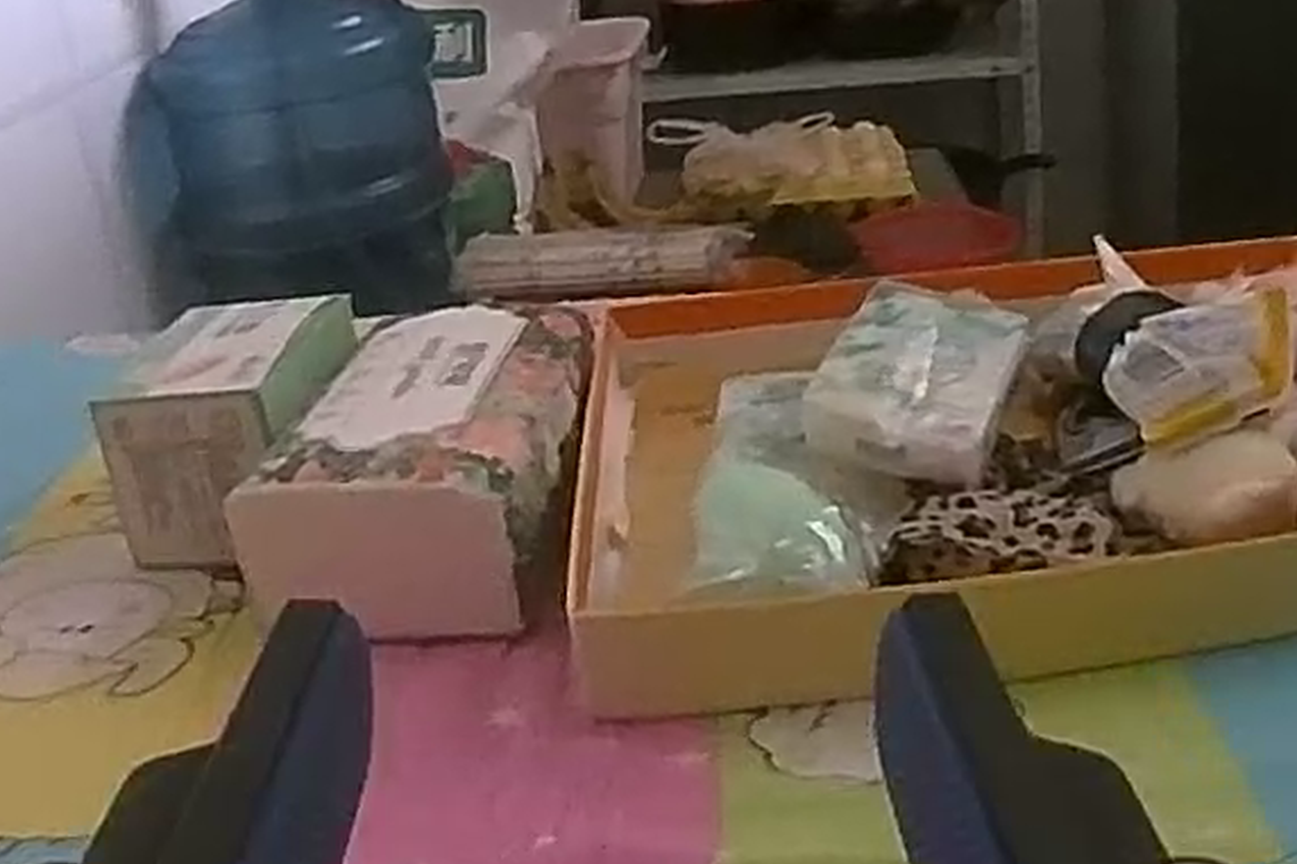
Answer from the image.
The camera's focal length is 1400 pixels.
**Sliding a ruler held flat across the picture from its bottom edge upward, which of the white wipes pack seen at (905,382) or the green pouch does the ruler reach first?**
the green pouch

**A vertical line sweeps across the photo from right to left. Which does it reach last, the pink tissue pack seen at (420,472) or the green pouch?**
the pink tissue pack

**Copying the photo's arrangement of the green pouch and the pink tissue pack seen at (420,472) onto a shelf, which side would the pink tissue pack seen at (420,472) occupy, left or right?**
left

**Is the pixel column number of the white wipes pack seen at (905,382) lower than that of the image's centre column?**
no

